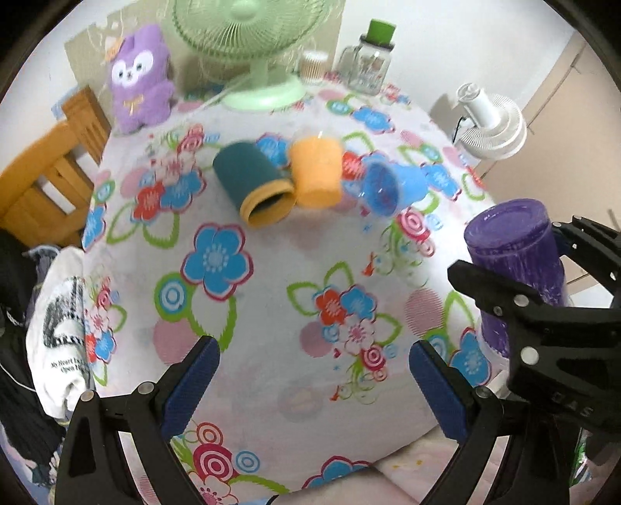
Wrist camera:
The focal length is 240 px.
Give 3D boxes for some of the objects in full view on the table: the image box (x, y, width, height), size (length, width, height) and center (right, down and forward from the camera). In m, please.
- orange cup: [289, 132, 55, 77], [0.073, 0.063, 0.068], [0.005, -0.094, 0.281] m
- blue cup: [361, 161, 67, 56], [0.078, 0.066, 0.073], [0.109, -0.090, 0.289] m

